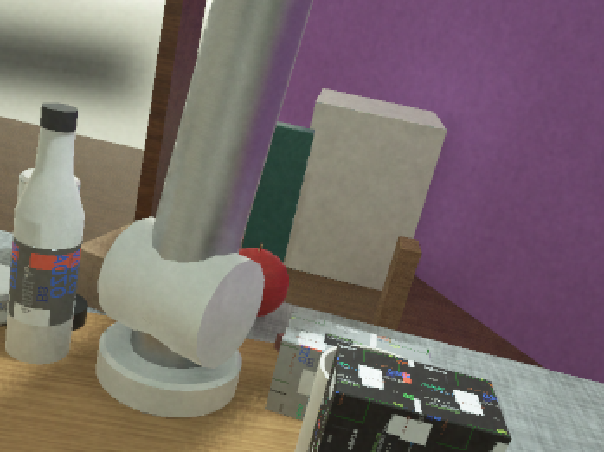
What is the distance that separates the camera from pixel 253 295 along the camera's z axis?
596mm

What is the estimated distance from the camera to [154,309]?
54.4cm

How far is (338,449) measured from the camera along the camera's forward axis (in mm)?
386

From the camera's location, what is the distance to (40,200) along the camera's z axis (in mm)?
544

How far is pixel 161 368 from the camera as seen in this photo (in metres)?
0.570

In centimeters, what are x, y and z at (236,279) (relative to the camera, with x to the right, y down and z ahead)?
(-5.5, 4.5, 55.5)

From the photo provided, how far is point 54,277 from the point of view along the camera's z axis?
56.5 centimetres

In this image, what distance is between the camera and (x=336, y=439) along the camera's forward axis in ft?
1.259

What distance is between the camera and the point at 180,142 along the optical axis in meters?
0.548

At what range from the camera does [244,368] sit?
0.672m
